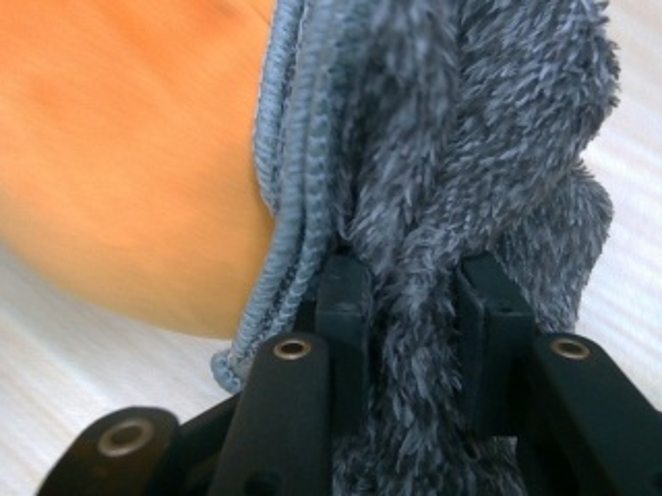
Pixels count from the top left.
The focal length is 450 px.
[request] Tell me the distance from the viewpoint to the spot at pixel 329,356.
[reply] 69 mm
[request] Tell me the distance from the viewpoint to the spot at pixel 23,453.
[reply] 172 mm
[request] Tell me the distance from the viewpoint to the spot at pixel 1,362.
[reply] 182 mm
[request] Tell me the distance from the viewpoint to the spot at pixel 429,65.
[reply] 76 mm
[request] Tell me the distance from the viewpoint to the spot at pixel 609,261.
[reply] 173 mm
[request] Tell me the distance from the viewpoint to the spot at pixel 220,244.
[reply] 93 mm
